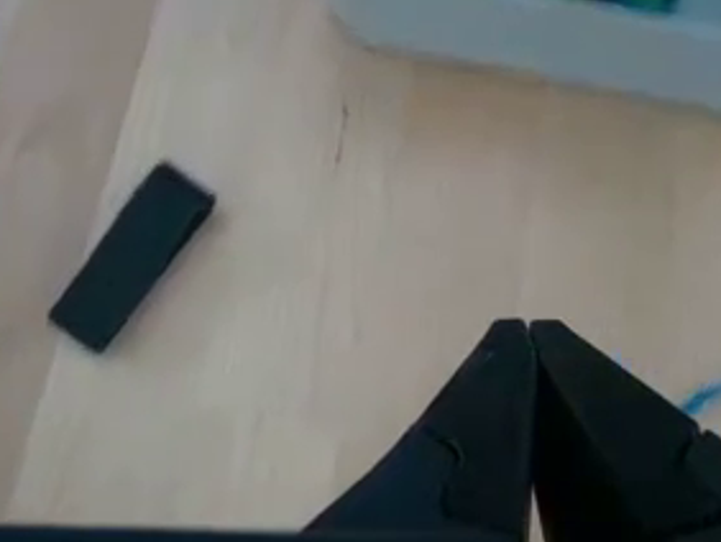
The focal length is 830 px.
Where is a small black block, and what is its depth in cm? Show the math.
Position in the image: (134, 256)
Endpoints: (72, 335), (190, 177)
Size in pixels = √((190 - 72)² + (335 - 177)²) = 197 px
Actual size ≈ 5.9 cm
Distance from the camera = focal length × actual size / size in pixels = 830 × 5.9 / 197 = 24.9 cm
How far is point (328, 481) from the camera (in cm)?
24.4
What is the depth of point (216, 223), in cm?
26.8
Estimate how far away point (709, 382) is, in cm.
25.7
